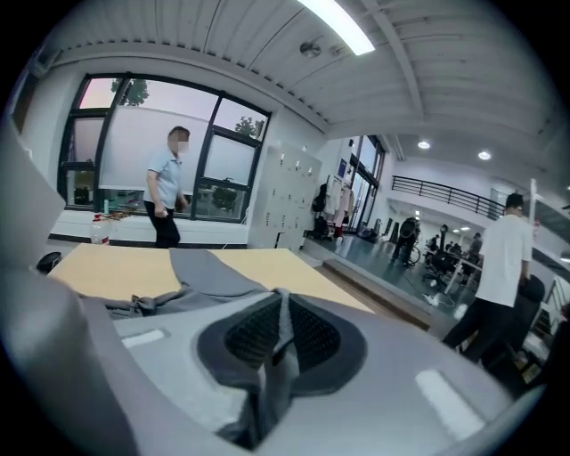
Prompt: Please give distance of the robe located at <209, 272> from pixel <166, 254>. (in cm)
Response: I'd say 20.8 cm.

Prompt: Please give distance of pixel <220, 110> from pixel <263, 244>. (in cm)
Response: I'd say 232.9 cm.

Prompt: Please give distance of pixel <345, 281> from pixel <169, 295>. (in cm)
Response: I'd say 207.3 cm.

